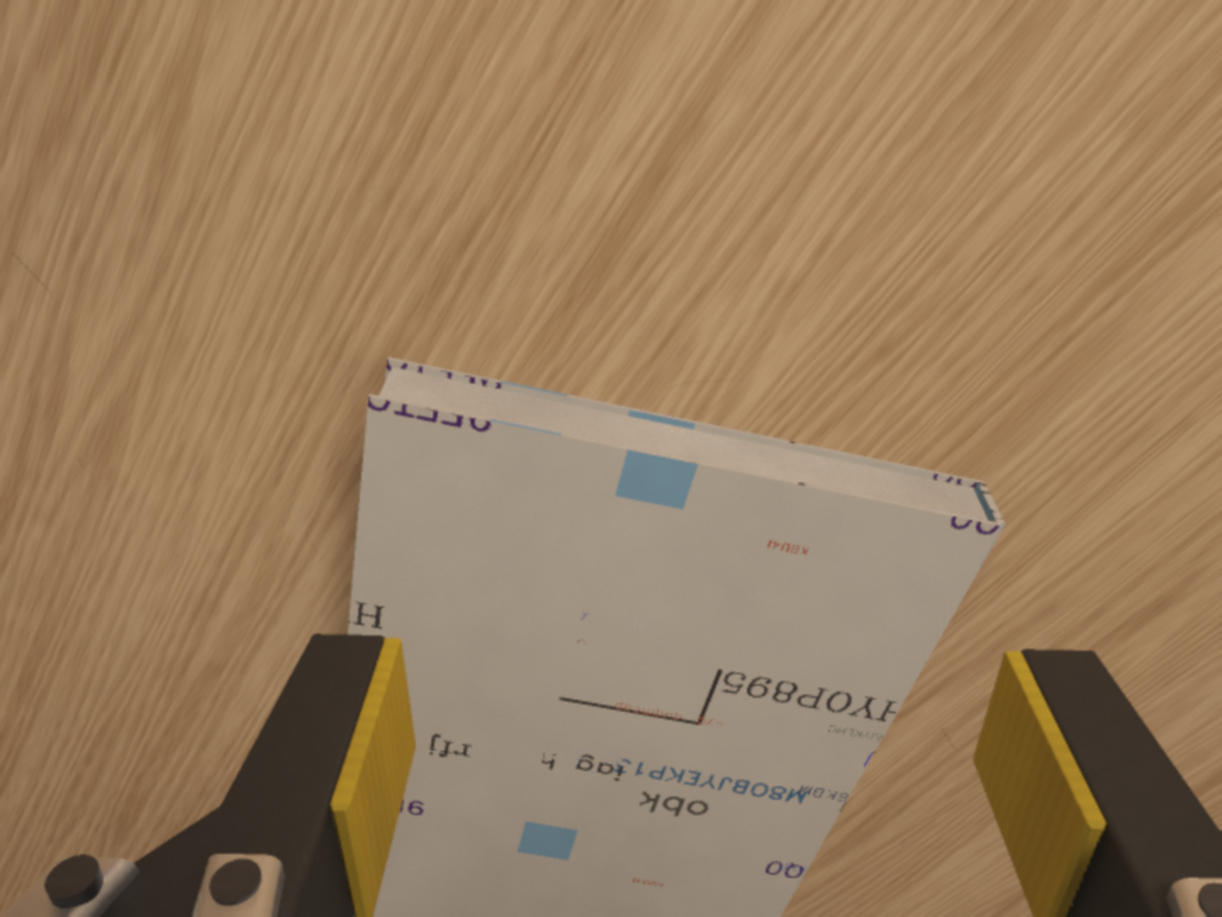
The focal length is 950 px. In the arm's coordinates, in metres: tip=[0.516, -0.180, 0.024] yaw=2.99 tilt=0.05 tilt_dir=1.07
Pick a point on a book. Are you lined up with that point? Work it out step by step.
Book: pixel (637, 644)
Spot straight below the gripper: (678, 307)
Gap right in the image: about -0.007 m
Gap up in the image: about -0.091 m
Image right, in the arm's axes = (cos(yaw), sin(yaw)) = (cos(2.99), sin(2.99)) = (-0.989, 0.151)
Image up, in the arm's axes = (-sin(yaw), cos(yaw)) = (-0.151, -0.989)
Move = gap right * image right + gap up * image up = -0.007 * (-0.989, 0.151) + (-0.091) * (-0.151, -0.989) = (0.021, 0.089) m
New position = tip + move = (0.516, -0.180) + (0.021, 0.089) = (0.537, -0.091) m
Distance to move = sqrt(0.021^2 + 0.089^2) = 0.091 m
Lined up (within 0.02 m)? 0.091 >= 0.02, so no
